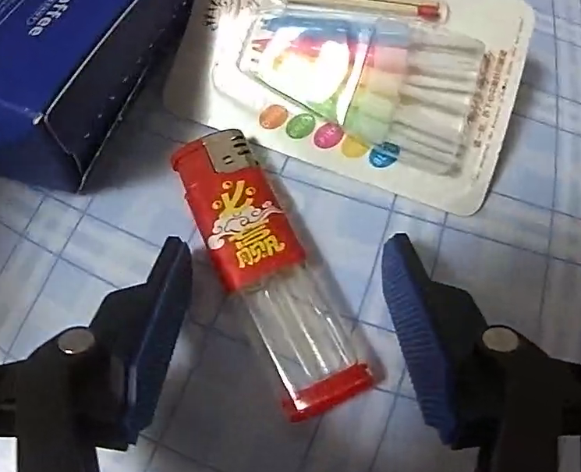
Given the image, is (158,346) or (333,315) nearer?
(158,346)

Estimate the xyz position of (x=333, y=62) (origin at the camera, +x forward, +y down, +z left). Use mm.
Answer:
(134, -50, -13)

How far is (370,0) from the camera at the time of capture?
13.0cm

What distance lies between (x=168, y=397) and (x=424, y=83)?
0.362 ft

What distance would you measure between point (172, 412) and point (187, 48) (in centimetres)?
11.2

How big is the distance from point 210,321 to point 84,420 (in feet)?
0.198

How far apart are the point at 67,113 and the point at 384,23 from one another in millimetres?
93

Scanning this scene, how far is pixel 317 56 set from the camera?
0.443 feet

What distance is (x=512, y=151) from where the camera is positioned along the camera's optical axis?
0.146m

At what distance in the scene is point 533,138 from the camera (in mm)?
148

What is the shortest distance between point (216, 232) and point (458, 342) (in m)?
0.070

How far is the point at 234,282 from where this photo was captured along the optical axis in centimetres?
12.3

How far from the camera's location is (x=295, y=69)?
13.8 cm

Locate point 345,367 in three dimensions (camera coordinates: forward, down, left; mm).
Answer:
(118, 33, -14)

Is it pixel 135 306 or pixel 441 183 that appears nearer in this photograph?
pixel 135 306

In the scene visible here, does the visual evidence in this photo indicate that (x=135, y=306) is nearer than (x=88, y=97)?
Yes

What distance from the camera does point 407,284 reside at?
10.4 cm

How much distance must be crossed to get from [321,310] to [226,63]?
0.082 m

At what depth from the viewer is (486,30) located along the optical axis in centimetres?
12.5

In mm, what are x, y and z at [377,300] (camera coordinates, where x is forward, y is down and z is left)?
(129, 18, -23)

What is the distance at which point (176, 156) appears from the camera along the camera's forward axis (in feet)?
0.456

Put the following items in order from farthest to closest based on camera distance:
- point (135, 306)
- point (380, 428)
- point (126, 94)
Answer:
point (126, 94), point (380, 428), point (135, 306)

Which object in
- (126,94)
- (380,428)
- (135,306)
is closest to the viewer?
(135,306)
